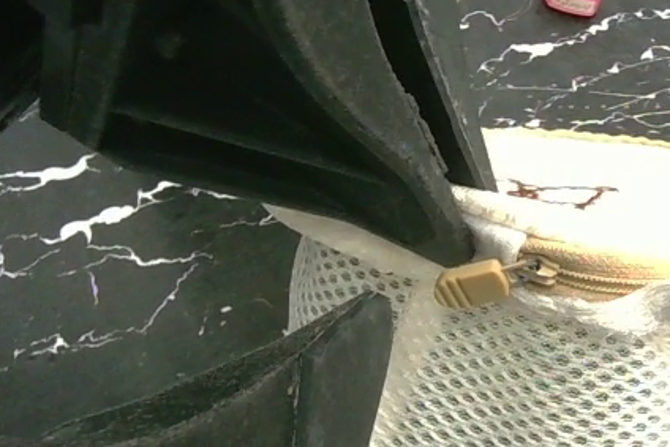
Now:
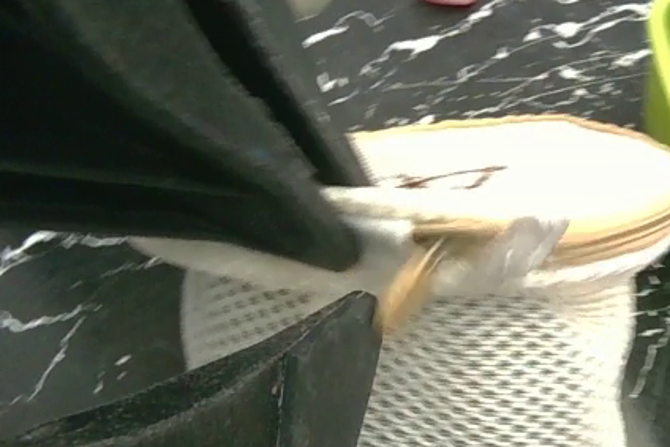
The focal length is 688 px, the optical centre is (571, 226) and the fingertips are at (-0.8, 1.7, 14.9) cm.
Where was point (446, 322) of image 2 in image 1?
[539, 333]
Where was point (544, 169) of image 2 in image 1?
[656, 199]
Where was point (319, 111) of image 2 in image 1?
[461, 113]
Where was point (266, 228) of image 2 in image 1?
[390, 214]
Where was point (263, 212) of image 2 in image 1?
[392, 200]
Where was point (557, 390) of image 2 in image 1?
[637, 419]
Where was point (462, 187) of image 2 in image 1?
[573, 203]
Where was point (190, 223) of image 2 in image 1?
[321, 199]
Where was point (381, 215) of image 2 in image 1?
[500, 222]
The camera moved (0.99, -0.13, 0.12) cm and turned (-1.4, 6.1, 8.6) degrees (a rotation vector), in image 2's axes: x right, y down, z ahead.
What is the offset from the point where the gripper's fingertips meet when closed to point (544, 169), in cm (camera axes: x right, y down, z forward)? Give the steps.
Same point in image 1: (656, 199)
Lens distortion: small
Without the rotation = (656, 199) rotated by (1.4, -6.1, -8.6) degrees = (576, 176)
Parallax in x = 576 - 544 = 32 px
Pixels from centre = 576 - 571 = 5 px
Depth = (focal length * move right - pixels from centre * move ahead) / parallax = (688 * 0.99 - 5 * 0.12) / 32 = (681.12 - 0.6) / 32 = 680.52 / 32 = 21.3 cm
Right of the camera = (x - centre x) * depth / focal length = (544 - 571) * 21.3 / 688 = -0.8 cm
Down from the camera = (y - centre y) * depth / focal length = (169 - 226) * 21.3 / 688 = -1.8 cm
Offset = (right, down, depth) - fingertips = (-0.8, -1.8, 21.3) - (-0.8, 1.7, 14.9) = (0.0, -3.5, 6.4) cm
Is that point where the fingertips would close? no
